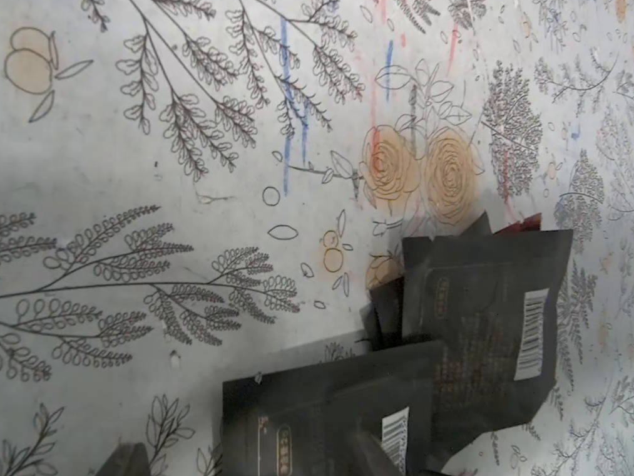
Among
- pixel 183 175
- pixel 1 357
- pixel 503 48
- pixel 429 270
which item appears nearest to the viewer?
pixel 1 357

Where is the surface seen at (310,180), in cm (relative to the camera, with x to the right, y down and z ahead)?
(-0.3, -1.8, 13.9)

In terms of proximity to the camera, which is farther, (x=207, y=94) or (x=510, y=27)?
(x=510, y=27)

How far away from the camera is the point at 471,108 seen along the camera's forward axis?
0.204 meters

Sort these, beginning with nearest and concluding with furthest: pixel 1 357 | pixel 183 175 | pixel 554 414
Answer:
pixel 1 357 < pixel 183 175 < pixel 554 414

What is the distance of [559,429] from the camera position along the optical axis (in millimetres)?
275

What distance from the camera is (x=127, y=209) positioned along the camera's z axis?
97 mm

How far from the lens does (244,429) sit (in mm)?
117

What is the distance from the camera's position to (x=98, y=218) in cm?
9.3

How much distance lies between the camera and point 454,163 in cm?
19.6

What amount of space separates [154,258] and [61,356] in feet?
0.098

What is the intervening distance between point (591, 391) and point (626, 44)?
0.750ft

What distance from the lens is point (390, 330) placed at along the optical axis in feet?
0.534

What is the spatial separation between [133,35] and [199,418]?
0.095m

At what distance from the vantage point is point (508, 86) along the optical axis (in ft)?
0.744

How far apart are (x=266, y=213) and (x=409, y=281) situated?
60 mm

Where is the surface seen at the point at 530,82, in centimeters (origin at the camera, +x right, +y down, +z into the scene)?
(10.8, -7.7, 24.3)

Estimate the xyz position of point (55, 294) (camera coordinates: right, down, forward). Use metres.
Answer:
(-0.059, 0.012, 0.087)

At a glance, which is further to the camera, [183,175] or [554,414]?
[554,414]

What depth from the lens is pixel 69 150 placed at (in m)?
0.088

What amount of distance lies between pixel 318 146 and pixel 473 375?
107 mm

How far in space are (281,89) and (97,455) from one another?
106 mm
